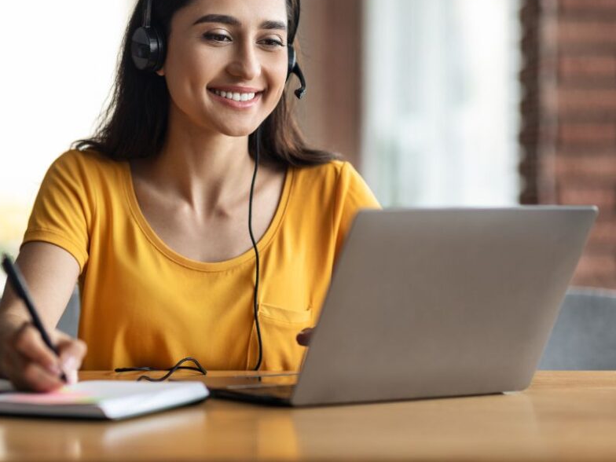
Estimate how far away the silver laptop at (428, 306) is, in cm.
182.9
